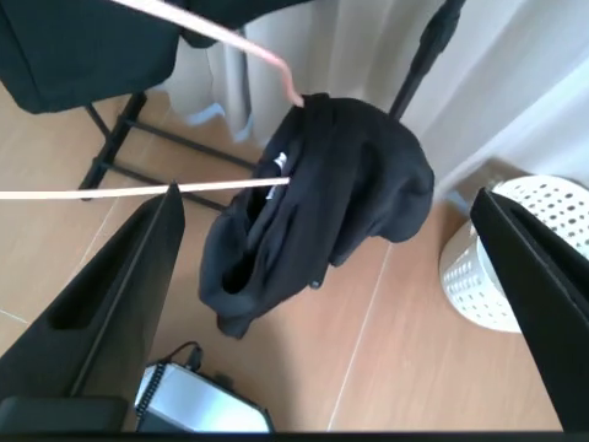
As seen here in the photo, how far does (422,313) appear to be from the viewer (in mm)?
1217

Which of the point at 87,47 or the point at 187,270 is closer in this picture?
the point at 87,47

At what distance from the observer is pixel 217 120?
1.388 metres

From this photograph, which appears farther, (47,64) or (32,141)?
(32,141)

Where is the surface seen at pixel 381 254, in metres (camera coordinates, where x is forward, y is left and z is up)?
(1.264, -0.276, -0.108)

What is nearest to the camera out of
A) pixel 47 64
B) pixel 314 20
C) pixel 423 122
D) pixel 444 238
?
pixel 47 64

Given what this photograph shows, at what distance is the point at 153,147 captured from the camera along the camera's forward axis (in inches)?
52.81

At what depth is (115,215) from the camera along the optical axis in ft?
4.131

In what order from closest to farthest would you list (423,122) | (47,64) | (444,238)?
(47,64) < (423,122) < (444,238)

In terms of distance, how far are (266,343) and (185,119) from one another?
0.795 m

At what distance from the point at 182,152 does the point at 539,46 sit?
104.1cm

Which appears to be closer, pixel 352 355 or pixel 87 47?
pixel 87 47

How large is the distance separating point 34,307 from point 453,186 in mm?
1284

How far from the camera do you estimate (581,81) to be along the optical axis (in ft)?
2.302

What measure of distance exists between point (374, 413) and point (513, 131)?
32.45 inches

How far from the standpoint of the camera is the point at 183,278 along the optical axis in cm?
120.1

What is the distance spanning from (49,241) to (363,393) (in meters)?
1.041

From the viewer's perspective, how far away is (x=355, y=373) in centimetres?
114.8

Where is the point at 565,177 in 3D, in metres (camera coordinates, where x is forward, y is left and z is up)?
(0.991, -0.685, 0.110)

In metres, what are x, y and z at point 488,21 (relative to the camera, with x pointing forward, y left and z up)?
(0.691, -0.342, 0.350)

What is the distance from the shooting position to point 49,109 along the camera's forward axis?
61.8cm

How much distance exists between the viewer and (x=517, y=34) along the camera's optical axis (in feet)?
2.306

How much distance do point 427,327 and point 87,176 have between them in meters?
1.164
